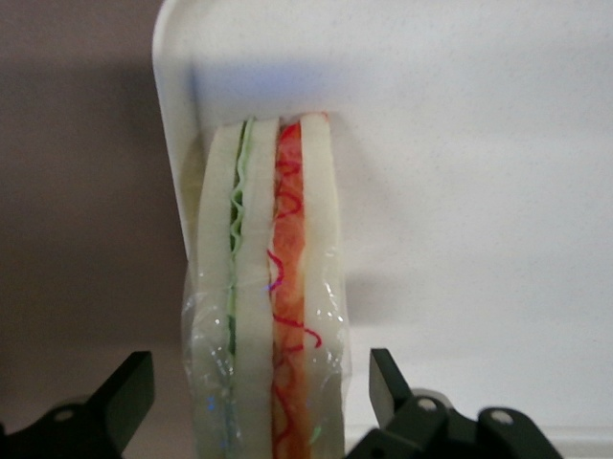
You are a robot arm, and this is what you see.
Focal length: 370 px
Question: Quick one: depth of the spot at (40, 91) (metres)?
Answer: 0.152

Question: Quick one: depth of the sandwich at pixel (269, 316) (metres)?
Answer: 0.122

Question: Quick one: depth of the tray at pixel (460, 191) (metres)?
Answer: 0.168

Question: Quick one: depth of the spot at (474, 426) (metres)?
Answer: 0.103

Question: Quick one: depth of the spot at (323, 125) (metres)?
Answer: 0.150

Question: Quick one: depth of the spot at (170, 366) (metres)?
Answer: 0.224

